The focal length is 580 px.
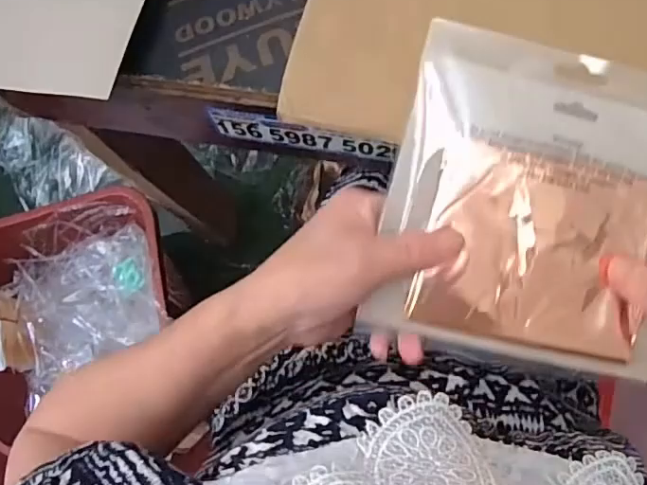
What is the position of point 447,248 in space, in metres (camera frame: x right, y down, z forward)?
(0.068, 0.004, 0.314)

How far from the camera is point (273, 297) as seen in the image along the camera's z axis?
1.031ft

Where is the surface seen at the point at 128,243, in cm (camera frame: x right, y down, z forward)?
(-32.5, 0.6, 92.4)

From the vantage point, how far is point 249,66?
384 mm

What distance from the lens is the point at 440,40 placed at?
330 millimetres

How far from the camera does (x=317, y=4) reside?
379mm

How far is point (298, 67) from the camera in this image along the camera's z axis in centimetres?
37.2

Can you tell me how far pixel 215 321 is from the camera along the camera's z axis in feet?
1.062

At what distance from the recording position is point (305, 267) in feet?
1.027

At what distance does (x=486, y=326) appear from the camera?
12.98 inches

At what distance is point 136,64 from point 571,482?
15.55 inches

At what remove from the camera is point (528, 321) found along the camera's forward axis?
0.324m

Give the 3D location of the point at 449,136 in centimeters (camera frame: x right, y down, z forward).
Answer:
(7.2, -6.1, 32.7)
